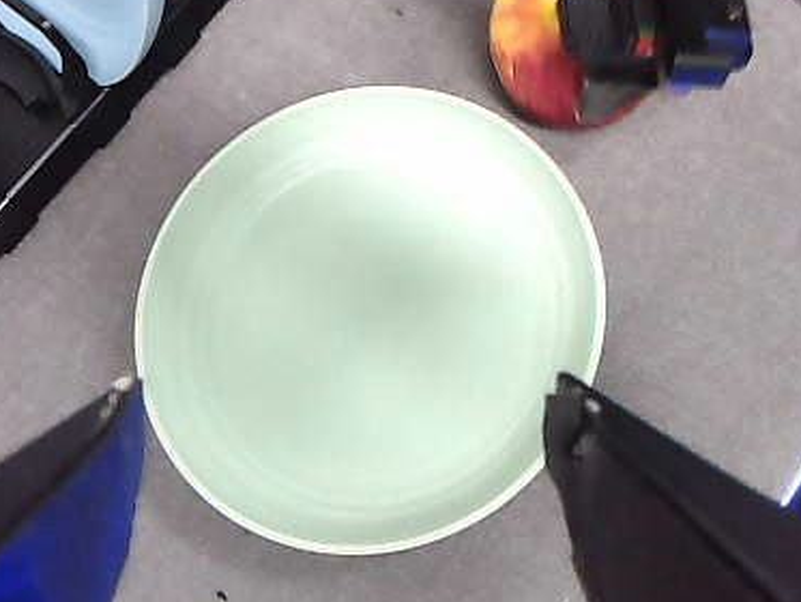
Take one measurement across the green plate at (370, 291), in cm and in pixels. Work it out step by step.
Actual size ~ 20.3 cm
Edges: (247, 528), (486, 110)
Apparent size = sqrt((486 - 247)**2 + (528 - 110)**2) = 482 px
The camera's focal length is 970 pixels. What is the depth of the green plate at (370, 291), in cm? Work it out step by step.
Distance = focal length * actual size / apparent size = 970 * 20.3 / 482 = 40.9 cm
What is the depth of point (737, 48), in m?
0.315
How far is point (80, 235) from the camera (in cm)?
48.7
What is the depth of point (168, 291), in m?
0.442
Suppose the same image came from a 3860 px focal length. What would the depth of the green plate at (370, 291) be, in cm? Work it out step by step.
Distance = focal length * actual size / apparent size = 3860 * 20.3 / 482 = 162.6 cm
